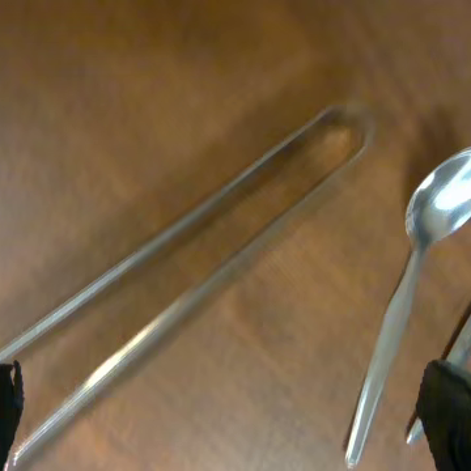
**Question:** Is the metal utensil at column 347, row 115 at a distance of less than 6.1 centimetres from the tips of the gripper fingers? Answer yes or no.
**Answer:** No.

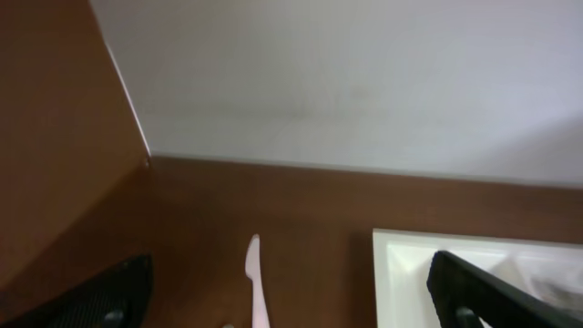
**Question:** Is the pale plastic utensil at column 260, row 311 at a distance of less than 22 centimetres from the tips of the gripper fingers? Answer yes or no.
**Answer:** No.

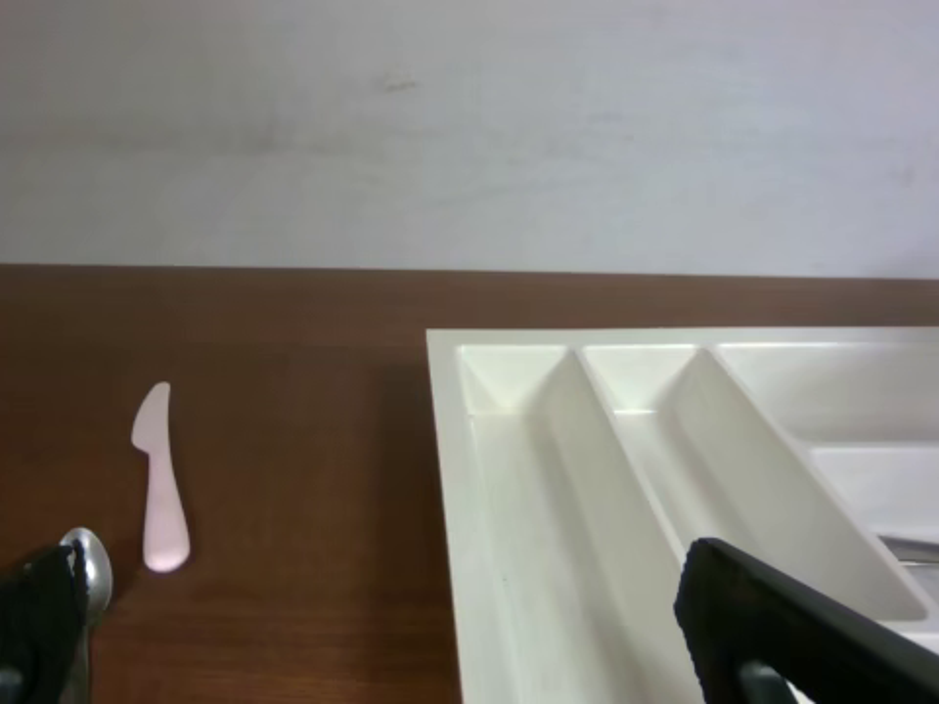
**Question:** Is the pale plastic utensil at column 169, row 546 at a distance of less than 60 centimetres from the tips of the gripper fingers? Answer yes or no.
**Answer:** Yes.

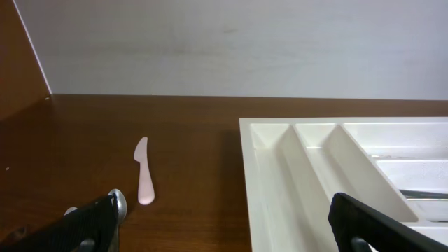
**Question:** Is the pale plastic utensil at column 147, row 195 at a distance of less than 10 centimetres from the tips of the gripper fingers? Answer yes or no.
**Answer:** No.

